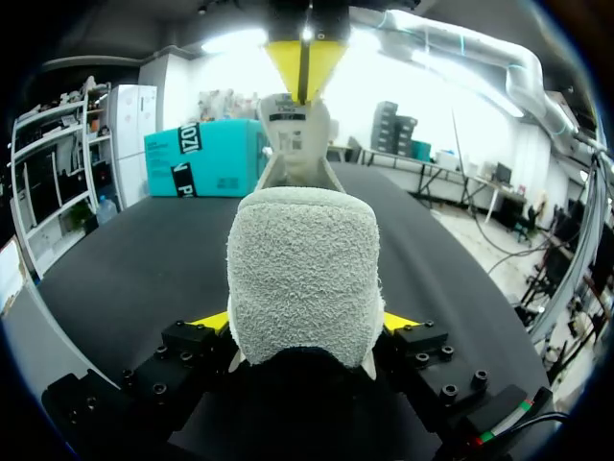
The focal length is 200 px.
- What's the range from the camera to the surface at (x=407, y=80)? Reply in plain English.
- Looking through the camera, the surface at (x=407, y=80) is about 2.182 meters away.
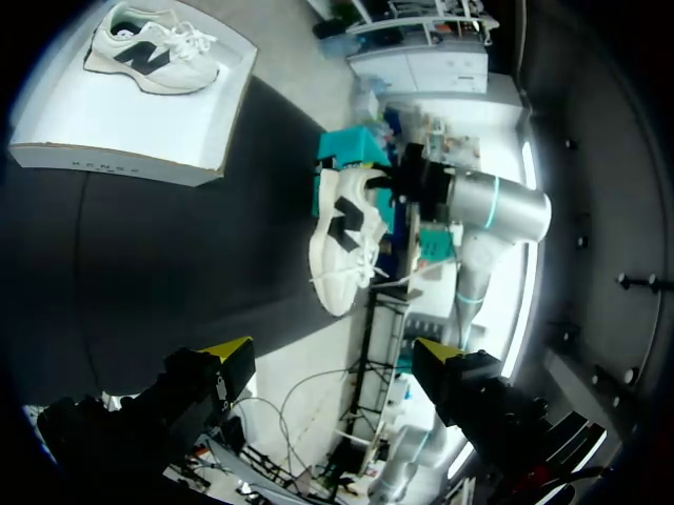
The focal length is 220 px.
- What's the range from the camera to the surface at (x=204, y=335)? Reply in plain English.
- Looking through the camera, the surface at (x=204, y=335) is about 0.378 meters away.
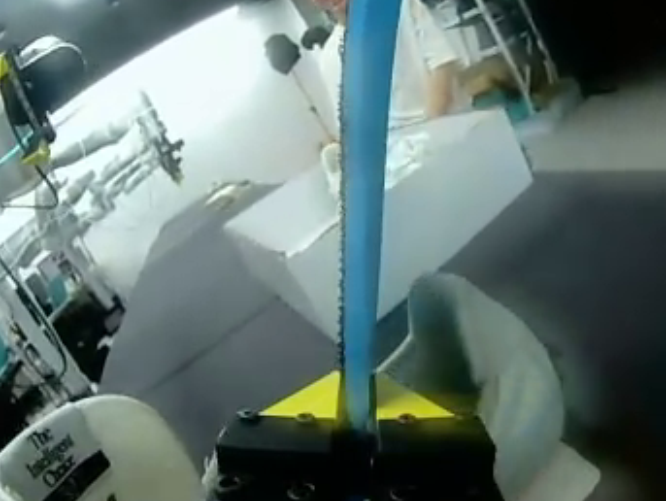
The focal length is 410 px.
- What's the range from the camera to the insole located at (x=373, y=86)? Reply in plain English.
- Looking through the camera, the insole located at (x=373, y=86) is about 0.073 meters away.
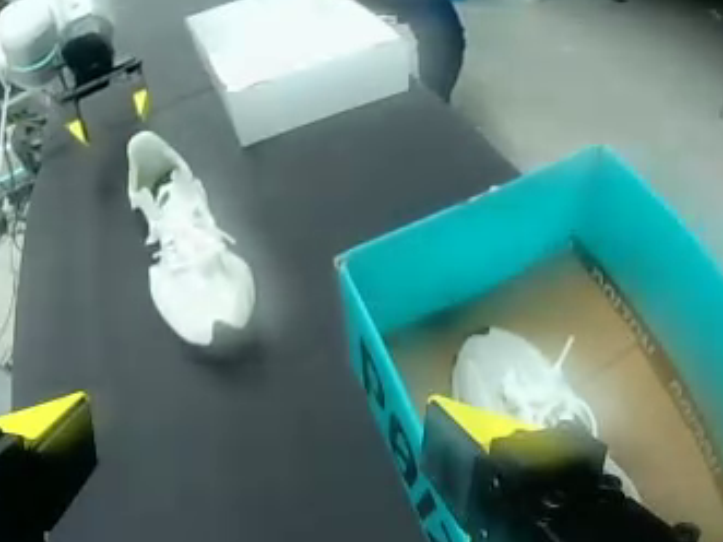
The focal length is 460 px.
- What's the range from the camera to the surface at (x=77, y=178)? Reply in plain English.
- Looking through the camera, the surface at (x=77, y=178) is about 0.664 meters away.
